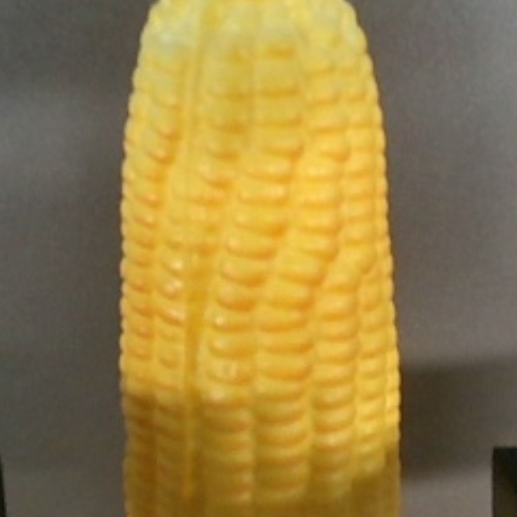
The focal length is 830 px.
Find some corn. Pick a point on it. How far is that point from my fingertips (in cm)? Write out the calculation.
Where the fingertips would meet: pixel (251, 460), depth ≈ 16.4 cm
Corn: pixel (260, 374), depth ≈ 12.4 cm
Forward = object depth − fingertip depth = 12.4 − 16.4 = -4.0 cm
Right of the fingertips ≈ 0.4 cm
Down from the fingertips ≈ -2.7 cm
Total distance = √(forward² + right² + down²) = √((-4.0)² + 0.4² + (-2.7)²) = 4.8 cm
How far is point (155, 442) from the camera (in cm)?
13.3
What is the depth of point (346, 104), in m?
0.121
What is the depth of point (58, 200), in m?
0.161
